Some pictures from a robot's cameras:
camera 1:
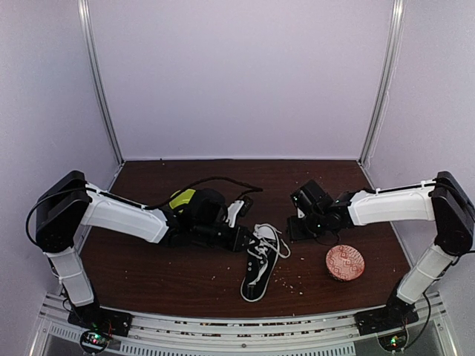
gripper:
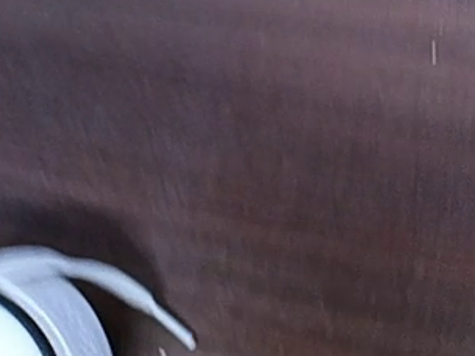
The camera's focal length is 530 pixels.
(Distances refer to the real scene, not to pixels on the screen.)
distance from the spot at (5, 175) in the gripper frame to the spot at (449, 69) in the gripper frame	17.5 cm
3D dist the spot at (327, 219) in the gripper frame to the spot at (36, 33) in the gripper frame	13.7 cm
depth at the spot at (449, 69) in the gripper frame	19.0 cm
